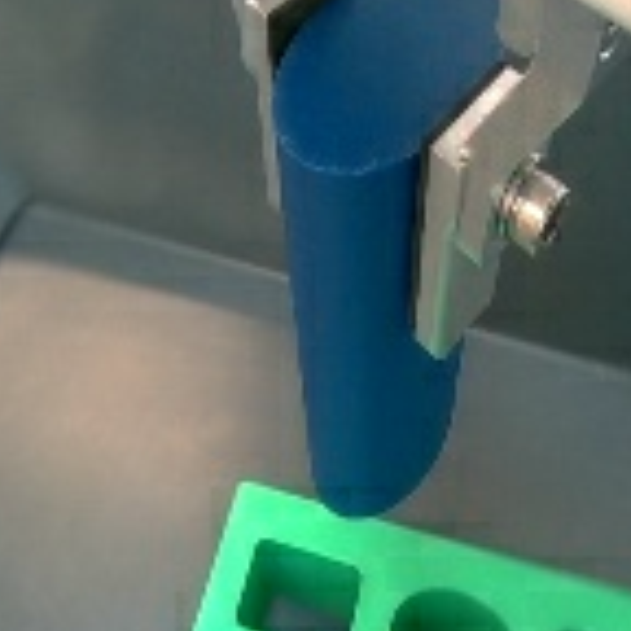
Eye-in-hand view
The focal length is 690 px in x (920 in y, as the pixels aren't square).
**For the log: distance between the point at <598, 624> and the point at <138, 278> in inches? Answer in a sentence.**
The distance separating the point at <598, 624> and the point at <138, 278> is roughly 13.4 inches.

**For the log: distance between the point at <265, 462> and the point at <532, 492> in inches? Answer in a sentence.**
The distance separating the point at <265, 462> and the point at <532, 492> is roughly 6.1 inches.

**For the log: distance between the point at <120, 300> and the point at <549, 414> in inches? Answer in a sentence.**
The distance separating the point at <120, 300> and the point at <549, 414> is roughly 11.4 inches.

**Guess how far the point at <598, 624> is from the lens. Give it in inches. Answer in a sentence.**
The estimated depth of the point at <598, 624> from the camera is 11.4 inches.

